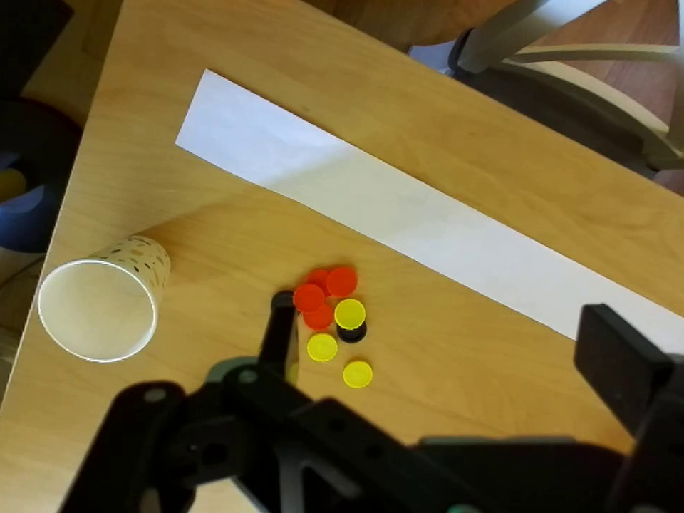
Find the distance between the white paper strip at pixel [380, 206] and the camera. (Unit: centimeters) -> The depth is 51.1 centimeters.
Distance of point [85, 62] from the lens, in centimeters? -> It's roughly 115.8 centimeters from the lens.
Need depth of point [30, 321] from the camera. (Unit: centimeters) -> Maybe 52.1 centimeters.
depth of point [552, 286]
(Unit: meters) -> About 0.554 meters.
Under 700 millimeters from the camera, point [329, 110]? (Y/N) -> Y
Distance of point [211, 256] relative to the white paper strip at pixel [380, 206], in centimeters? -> That's roughly 17.3 centimeters.
